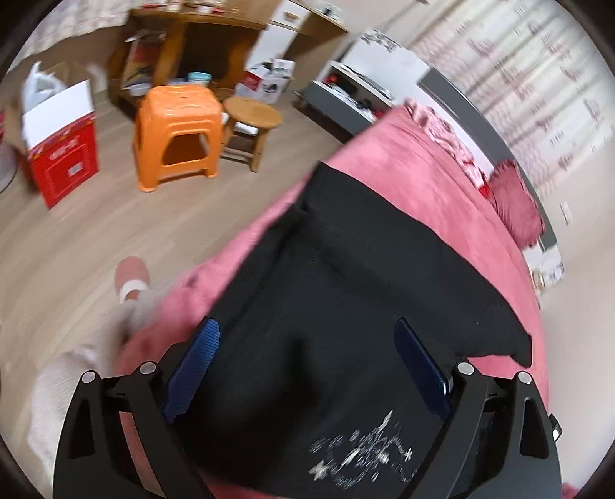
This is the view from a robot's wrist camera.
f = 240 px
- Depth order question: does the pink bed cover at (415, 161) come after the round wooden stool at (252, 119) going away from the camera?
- no
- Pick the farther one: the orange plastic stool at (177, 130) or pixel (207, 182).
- My answer is pixel (207, 182).
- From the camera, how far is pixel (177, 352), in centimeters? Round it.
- Roughly 8 centimeters.
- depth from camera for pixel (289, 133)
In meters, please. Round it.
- Around 1.22 meters.
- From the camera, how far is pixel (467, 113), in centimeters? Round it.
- 116 centimeters or so.
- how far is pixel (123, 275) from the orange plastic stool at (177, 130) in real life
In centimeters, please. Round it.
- Straight line: 43 centimeters.
